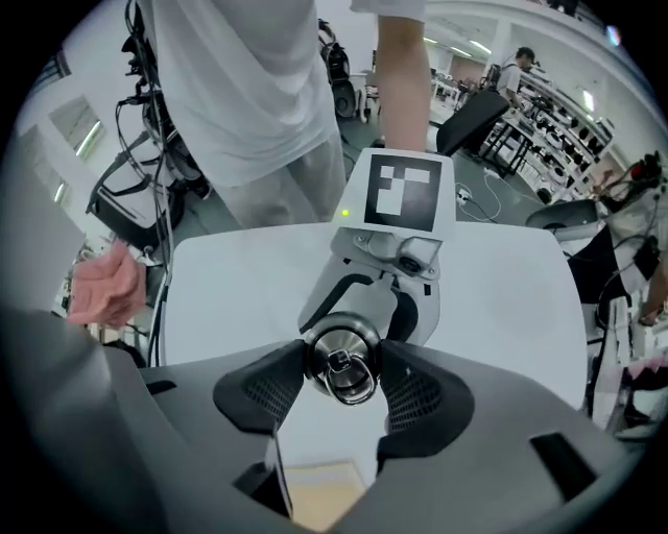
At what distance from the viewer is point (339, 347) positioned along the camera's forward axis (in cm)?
10.3

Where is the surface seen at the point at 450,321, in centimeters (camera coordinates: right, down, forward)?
(17.8, 9.1, 21.7)

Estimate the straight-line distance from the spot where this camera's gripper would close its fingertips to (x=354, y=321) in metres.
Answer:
0.021

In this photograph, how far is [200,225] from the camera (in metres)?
1.428

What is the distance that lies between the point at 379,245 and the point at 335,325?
7.2cm

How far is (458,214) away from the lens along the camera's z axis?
122.3cm

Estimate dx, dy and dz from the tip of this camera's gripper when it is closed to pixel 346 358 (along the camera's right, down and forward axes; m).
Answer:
(0.011, 0.009, -0.010)

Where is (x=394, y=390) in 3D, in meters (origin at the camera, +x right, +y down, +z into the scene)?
(0.037, 0.086, 0.088)

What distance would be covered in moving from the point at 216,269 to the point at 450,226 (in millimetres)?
371

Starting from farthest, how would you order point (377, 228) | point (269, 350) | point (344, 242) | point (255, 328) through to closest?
1. point (255, 328)
2. point (344, 242)
3. point (377, 228)
4. point (269, 350)

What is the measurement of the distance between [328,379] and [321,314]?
0.216 feet

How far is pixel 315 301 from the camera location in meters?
0.151

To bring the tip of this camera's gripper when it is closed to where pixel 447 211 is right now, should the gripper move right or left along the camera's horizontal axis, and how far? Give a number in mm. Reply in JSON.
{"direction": "right", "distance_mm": 81}

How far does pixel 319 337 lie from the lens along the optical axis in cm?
10.7

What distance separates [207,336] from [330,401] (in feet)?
0.764

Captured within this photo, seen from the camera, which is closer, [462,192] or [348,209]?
[348,209]

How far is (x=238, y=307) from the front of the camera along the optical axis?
23.9 cm

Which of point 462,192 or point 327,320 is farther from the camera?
point 462,192

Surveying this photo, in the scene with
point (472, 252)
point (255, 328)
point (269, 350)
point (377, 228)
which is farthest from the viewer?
point (472, 252)

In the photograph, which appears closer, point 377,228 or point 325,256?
point 377,228

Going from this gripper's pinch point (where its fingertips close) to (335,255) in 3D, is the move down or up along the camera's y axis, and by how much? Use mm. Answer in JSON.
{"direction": "up", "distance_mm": 63}

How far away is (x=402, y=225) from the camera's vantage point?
107 millimetres

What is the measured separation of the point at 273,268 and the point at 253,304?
0.233ft

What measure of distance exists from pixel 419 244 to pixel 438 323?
0.186 meters

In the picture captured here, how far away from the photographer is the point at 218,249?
0.288m

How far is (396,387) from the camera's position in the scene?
8.6 cm

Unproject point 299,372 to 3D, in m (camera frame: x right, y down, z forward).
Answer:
(-0.031, 0.080, 0.102)
